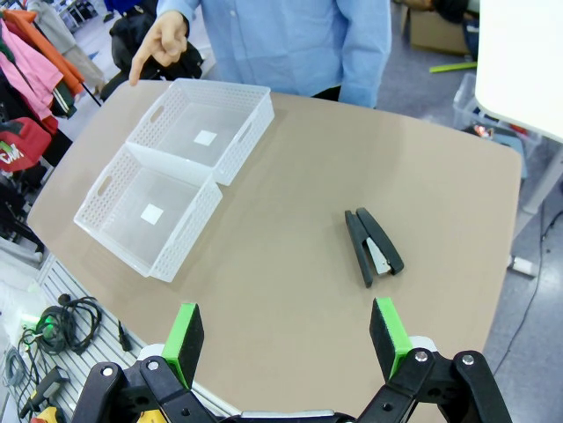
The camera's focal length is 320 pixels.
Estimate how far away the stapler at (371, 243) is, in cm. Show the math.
Real size ≈ 5.4 cm
Edges: (354, 249), (388, 238)
Size in pixels = sqrt((388 - 354)^2 + (249 - 238)^2) = 36 px
Depth = focal length * real size / size in pixels = 320 * 5.4 / 36 = 48.0 cm
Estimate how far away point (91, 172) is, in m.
0.78
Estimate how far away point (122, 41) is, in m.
2.01
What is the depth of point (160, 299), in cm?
54.1
